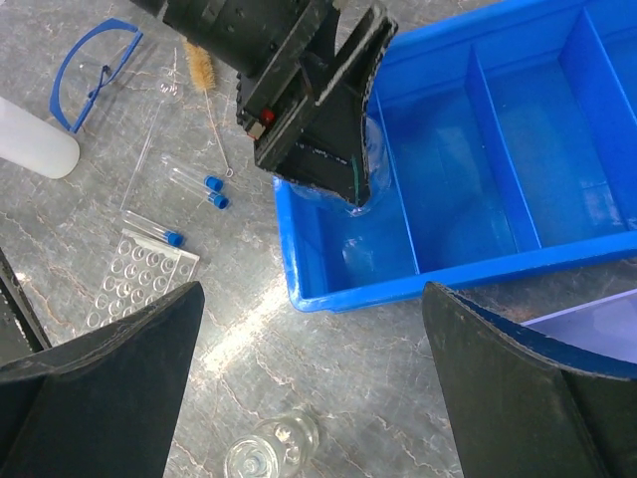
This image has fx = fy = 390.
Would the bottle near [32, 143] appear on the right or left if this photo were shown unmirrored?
left
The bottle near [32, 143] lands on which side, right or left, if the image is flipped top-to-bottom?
left
